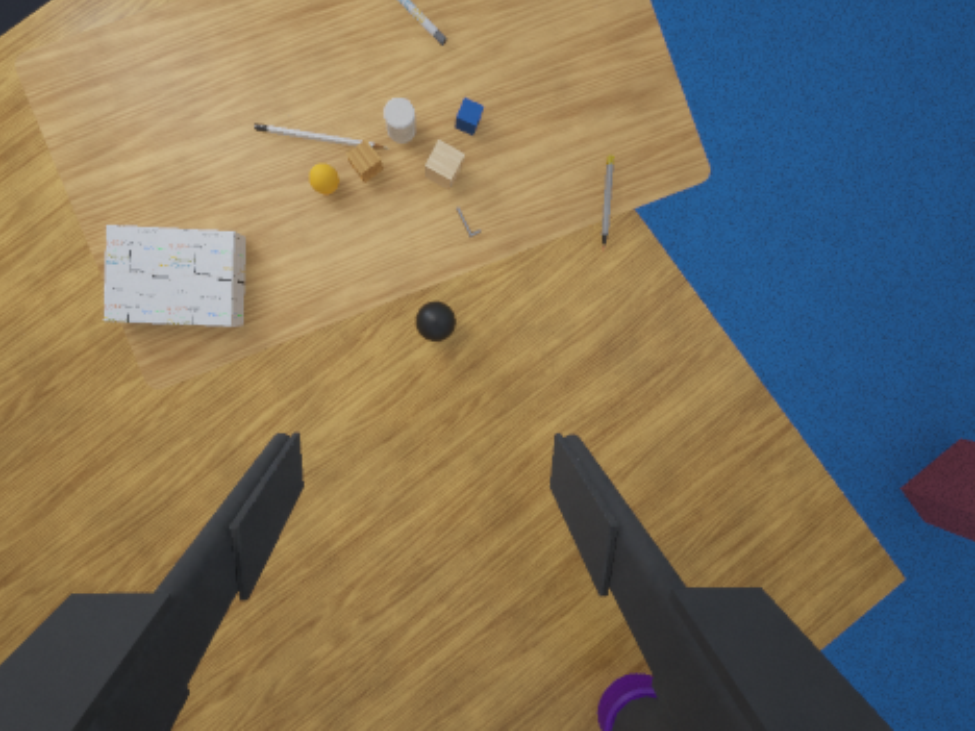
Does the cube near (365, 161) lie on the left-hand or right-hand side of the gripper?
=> Left
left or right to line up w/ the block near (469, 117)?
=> Right
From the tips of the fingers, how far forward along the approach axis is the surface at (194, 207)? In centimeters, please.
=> 32.6 cm
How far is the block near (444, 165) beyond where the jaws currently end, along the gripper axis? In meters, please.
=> 0.311 m
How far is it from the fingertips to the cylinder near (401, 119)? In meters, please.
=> 0.366 m
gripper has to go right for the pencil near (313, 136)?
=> No
